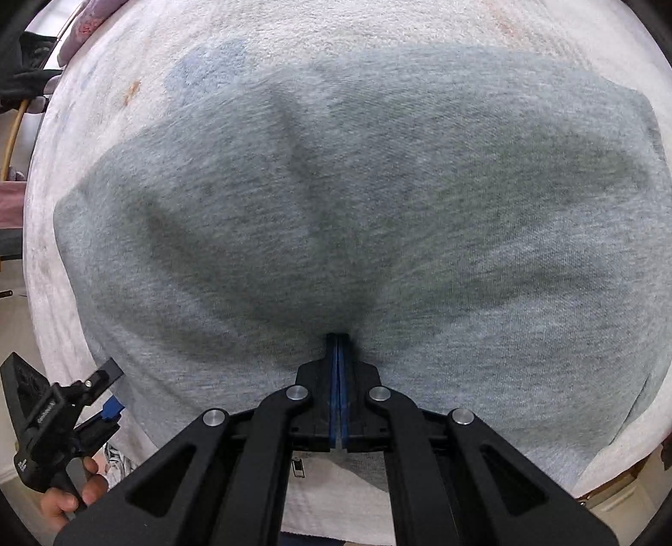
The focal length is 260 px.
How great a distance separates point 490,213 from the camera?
0.092m

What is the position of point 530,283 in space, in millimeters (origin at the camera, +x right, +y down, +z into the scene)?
(85, 4, 94)

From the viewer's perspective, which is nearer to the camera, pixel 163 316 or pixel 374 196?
pixel 374 196

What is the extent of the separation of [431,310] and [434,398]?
0.137 ft

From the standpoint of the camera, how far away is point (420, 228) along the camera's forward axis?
9.9 centimetres

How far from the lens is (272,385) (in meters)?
0.119

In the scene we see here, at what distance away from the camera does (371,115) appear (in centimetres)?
9.1

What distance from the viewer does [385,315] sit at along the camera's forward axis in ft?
0.360

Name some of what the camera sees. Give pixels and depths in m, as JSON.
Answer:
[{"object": "grey knit garment", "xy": [379, 202], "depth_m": 0.098}]

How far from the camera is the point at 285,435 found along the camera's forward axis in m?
0.061

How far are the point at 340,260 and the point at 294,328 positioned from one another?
0.037 metres

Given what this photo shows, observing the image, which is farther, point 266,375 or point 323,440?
point 266,375

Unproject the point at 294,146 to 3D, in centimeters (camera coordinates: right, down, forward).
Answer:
(-1.7, -5.2, 9.9)

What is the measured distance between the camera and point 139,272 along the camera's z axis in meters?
0.126

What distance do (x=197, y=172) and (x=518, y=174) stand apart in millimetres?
145

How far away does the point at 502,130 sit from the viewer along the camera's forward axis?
8.2 centimetres

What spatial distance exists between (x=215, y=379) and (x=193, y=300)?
0.146 ft
